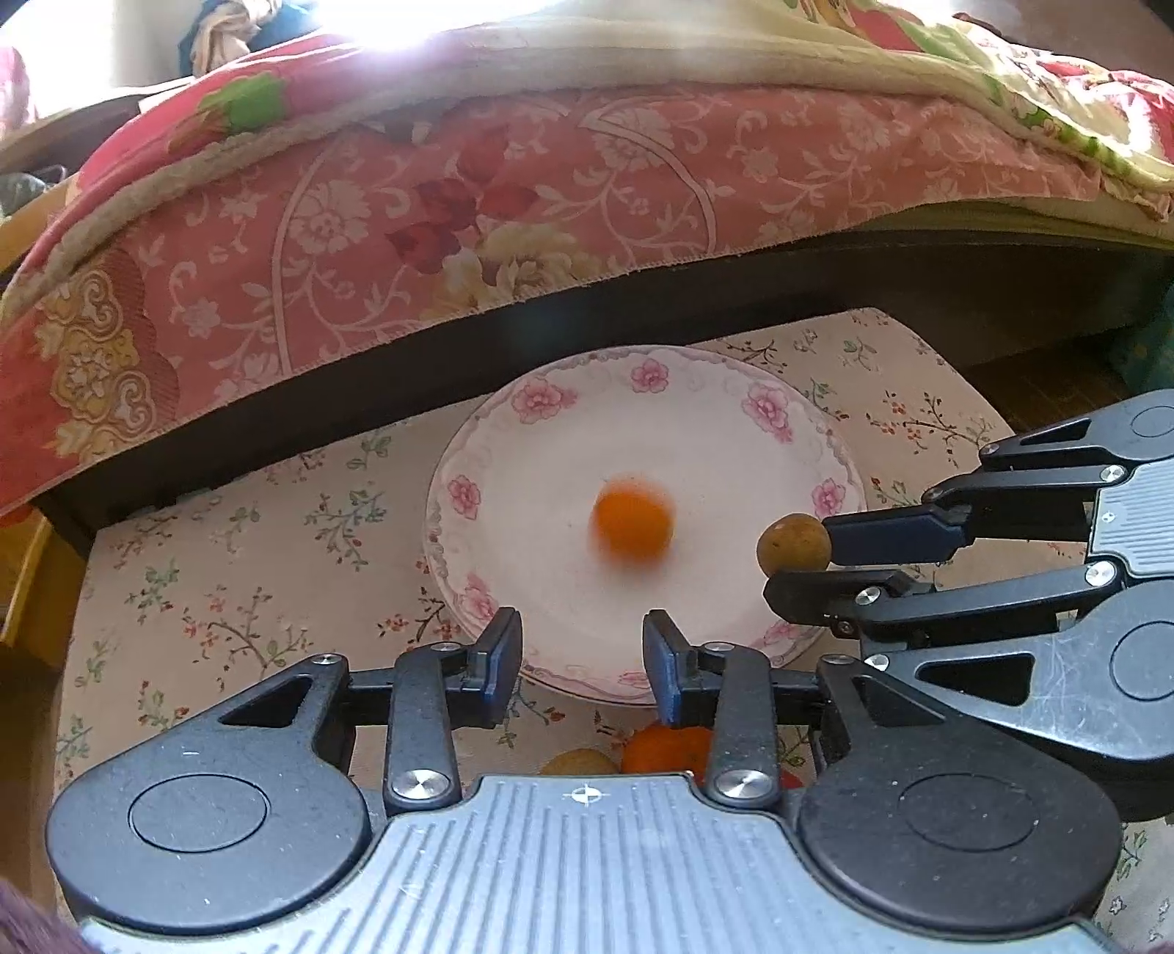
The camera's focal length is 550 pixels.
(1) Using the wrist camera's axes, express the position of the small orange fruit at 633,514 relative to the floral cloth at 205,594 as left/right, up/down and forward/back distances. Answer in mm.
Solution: 218 millimetres to the right; 44 millimetres up; 15 millimetres back
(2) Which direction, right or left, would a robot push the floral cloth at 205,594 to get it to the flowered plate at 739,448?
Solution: Right
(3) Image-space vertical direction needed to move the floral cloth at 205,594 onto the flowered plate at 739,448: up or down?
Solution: Up
